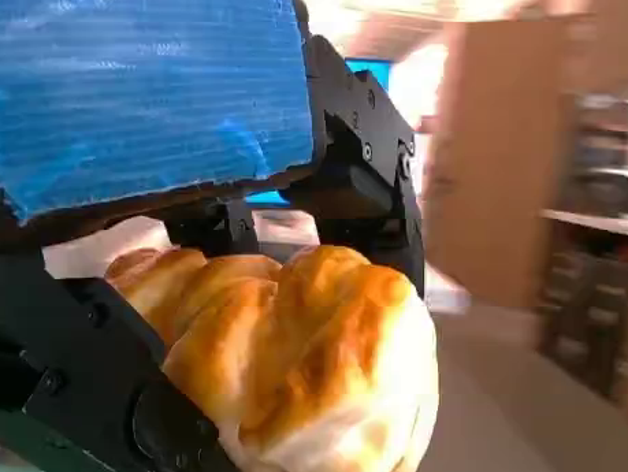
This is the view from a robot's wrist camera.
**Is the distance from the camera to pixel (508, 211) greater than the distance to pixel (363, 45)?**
no

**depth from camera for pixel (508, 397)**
2.40 m

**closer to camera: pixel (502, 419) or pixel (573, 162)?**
pixel (502, 419)

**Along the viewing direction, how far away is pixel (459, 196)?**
3.65 m

